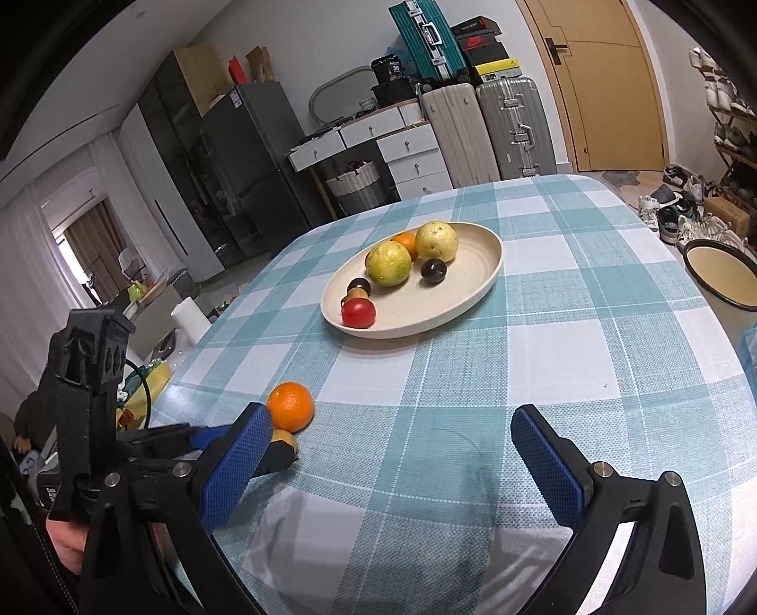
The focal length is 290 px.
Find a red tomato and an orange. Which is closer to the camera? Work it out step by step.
Red tomato: at (358, 312), depth ≈ 26.2 cm
Orange: at (290, 404), depth ≈ 20.0 cm
Depths: 20.0 < 26.2
Answer: orange
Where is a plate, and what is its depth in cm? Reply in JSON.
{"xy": [411, 308], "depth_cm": 27.6}
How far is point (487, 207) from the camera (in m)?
0.41
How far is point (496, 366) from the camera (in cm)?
19.4
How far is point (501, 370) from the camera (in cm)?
18.9
